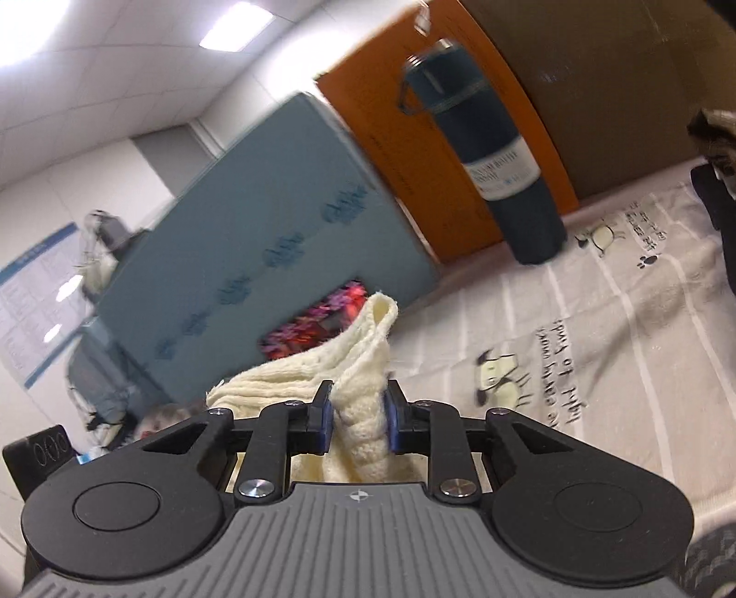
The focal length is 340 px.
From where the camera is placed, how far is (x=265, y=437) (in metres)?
0.075

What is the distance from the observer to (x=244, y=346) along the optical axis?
446 millimetres

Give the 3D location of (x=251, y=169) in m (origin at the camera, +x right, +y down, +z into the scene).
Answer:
(-0.115, -0.150, 0.343)

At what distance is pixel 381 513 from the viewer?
2.04 inches

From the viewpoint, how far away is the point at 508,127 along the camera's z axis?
9.73 inches

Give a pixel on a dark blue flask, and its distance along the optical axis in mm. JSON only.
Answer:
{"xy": [488, 152], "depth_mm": 259}

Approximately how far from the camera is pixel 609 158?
277 mm

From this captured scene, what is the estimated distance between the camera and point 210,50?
236.6 centimetres

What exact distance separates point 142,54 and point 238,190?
8.804 feet

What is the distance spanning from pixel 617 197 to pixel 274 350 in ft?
1.473

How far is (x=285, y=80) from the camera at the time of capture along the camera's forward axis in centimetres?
322.6

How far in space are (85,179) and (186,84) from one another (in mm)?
1416

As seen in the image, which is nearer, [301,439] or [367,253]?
[301,439]

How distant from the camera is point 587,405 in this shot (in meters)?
0.155

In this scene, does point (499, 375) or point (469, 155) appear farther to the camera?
point (469, 155)

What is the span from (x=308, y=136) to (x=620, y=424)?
1.184ft

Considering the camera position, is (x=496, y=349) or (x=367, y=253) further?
(x=367, y=253)

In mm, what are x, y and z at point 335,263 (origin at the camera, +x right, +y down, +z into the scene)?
(-24, -48, 389)
